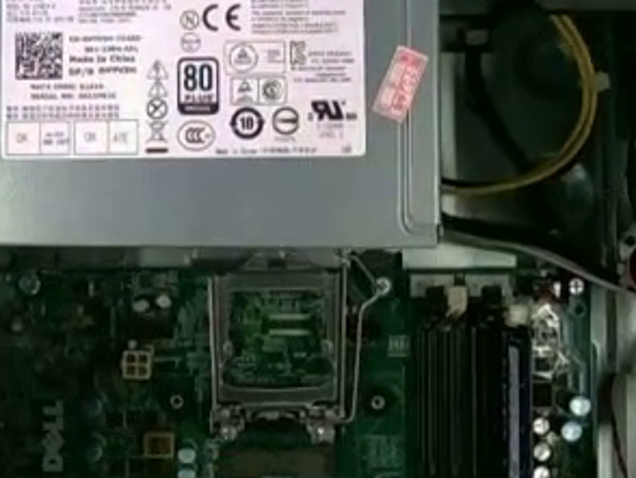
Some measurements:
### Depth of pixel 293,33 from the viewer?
Approx. 7.2 inches

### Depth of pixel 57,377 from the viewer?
Approx. 12.4 inches

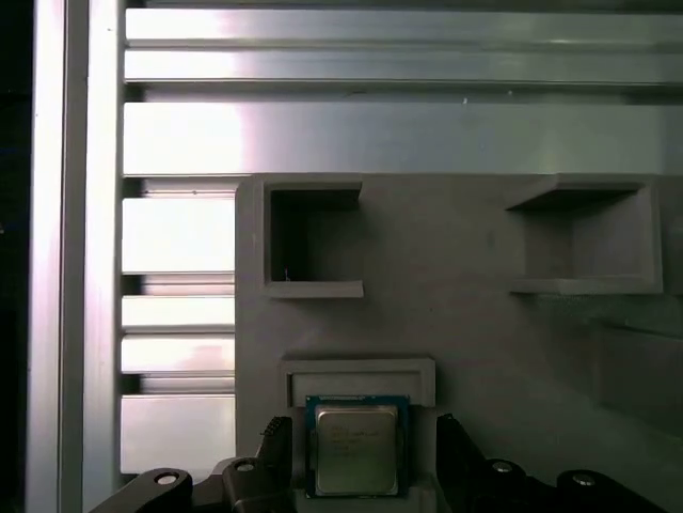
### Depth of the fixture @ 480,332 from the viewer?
Approx. 6.6 inches

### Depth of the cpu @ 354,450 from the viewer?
Approx. 5.9 inches

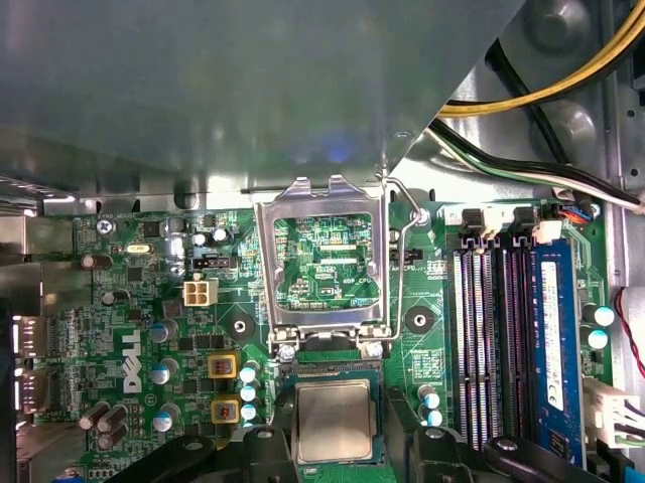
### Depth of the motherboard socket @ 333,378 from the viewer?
Approx. 6.4 inches

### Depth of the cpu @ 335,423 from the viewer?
Approx. 6.2 inches

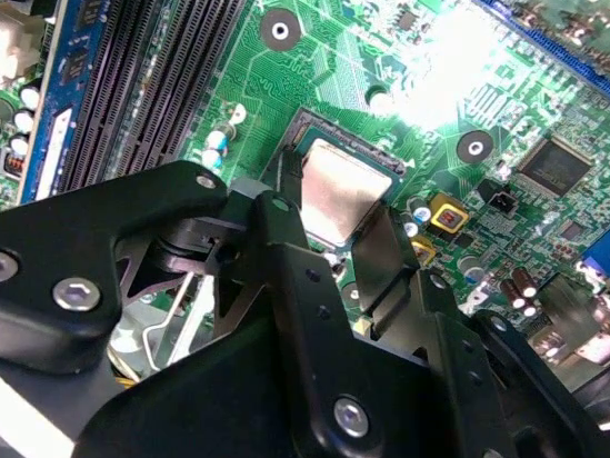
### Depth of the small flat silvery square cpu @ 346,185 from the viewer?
Approx. 6.0 inches

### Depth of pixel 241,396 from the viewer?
Approx. 2.6 inches

